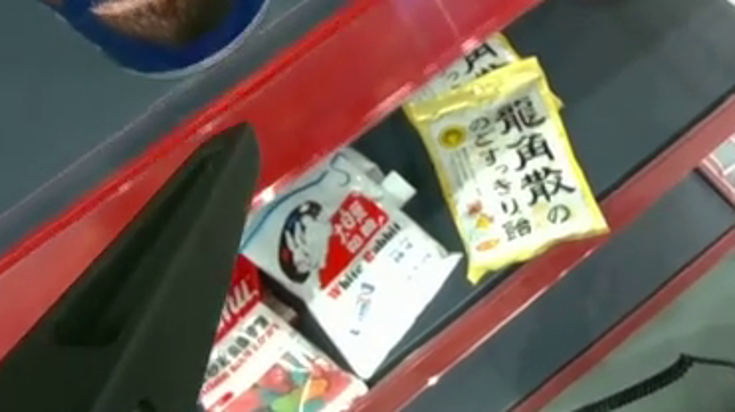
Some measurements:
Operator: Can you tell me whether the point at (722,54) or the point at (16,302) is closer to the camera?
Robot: the point at (16,302)
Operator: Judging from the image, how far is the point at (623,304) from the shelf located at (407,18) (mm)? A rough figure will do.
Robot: 817 mm
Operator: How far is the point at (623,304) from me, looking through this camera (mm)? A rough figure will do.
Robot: 922 mm
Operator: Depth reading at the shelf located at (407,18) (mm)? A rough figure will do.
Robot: 221 mm
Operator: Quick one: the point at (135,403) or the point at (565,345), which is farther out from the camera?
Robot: the point at (565,345)
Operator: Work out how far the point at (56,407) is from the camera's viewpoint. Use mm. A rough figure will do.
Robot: 77 mm
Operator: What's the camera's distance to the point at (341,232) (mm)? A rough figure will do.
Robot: 607 mm
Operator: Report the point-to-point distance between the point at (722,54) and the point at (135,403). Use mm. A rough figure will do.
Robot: 660 mm
